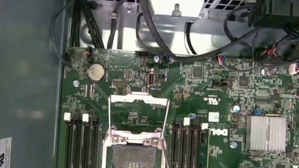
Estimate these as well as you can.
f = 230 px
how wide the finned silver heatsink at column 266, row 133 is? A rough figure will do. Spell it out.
Five centimetres
